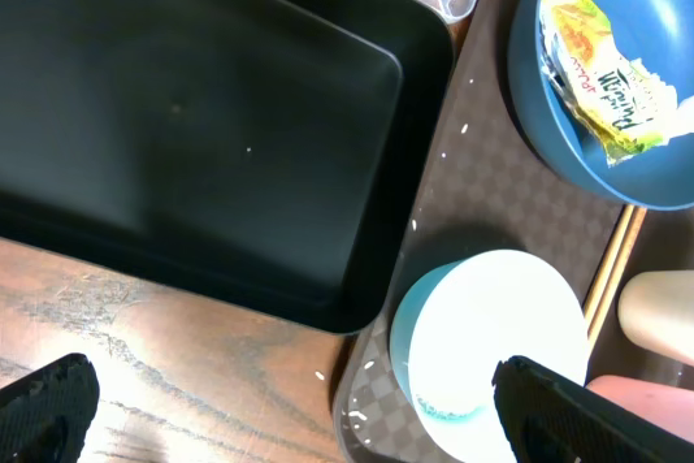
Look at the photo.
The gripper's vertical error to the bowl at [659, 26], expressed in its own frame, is 7.1 cm up.
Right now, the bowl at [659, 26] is 40.2 cm from the gripper tips.
